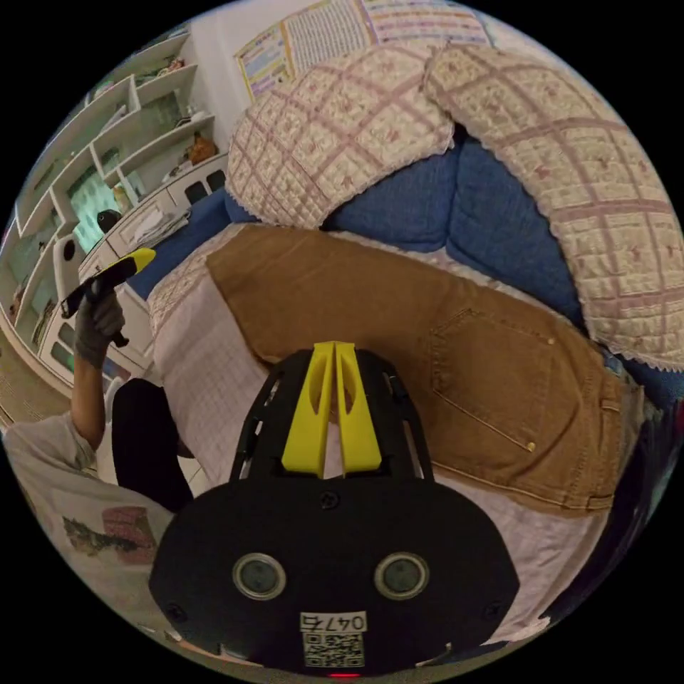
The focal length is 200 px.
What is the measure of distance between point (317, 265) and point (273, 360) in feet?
0.938

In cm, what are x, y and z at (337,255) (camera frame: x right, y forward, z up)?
(-1.9, 50.4, 24.6)

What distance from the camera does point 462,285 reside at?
381mm

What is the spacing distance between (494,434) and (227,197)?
1345 mm

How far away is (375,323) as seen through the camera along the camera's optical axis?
35.7cm

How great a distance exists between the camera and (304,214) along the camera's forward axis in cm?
55.2

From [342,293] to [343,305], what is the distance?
0.035 m

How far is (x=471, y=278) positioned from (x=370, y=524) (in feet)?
1.672

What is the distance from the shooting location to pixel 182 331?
490mm

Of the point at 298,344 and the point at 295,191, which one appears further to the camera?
the point at 295,191

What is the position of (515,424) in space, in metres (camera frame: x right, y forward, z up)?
(0.251, 0.218, -0.112)

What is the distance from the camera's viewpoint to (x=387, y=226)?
0.458 meters

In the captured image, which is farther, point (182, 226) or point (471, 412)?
point (182, 226)

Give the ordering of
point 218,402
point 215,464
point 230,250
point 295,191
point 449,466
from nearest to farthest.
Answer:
point 449,466
point 215,464
point 218,402
point 295,191
point 230,250

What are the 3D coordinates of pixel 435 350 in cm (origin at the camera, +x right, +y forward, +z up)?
(14.9, 30.8, -0.3)

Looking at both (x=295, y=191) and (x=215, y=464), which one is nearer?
(x=215, y=464)

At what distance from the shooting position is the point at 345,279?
44.1 cm

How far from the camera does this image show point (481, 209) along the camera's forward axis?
30.5 centimetres

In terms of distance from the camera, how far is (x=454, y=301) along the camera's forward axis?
35.8 centimetres

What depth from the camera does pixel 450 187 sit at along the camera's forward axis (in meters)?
0.343

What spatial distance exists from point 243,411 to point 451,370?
13.99 inches

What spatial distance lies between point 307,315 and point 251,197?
688 mm

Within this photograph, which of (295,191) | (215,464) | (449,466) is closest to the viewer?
(449,466)
